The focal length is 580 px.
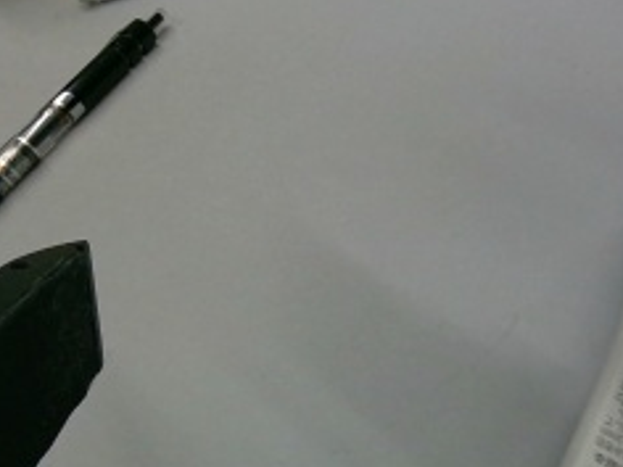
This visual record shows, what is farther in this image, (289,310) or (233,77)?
(233,77)

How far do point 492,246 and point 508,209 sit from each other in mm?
12

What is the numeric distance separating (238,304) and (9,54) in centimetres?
17.9

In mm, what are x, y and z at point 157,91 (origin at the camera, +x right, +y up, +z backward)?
(-58, 53, -214)

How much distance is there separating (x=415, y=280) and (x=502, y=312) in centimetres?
2.3

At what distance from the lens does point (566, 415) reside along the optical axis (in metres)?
0.12

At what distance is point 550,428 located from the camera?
0.400ft

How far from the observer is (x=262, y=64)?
8.20 inches

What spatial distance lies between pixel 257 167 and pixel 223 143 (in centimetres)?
1.8

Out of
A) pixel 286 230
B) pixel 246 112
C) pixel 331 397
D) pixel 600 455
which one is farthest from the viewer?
pixel 246 112

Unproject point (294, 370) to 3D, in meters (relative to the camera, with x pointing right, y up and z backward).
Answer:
(-0.004, -0.034, -0.143)

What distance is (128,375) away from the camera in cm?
15.3

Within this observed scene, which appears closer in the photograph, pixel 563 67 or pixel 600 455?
pixel 600 455

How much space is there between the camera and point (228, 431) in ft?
0.45

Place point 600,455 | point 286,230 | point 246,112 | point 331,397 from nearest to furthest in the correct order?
point 600,455 → point 331,397 → point 286,230 → point 246,112

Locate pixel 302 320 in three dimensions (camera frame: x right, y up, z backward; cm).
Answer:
(-0.2, -2.3, -15.0)

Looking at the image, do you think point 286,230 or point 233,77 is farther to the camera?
point 233,77

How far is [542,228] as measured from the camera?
5.80 inches

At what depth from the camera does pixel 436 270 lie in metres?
0.15

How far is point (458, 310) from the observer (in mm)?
141

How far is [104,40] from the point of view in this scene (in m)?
0.24

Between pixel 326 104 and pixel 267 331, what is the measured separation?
81mm

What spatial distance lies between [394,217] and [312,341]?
0.136ft
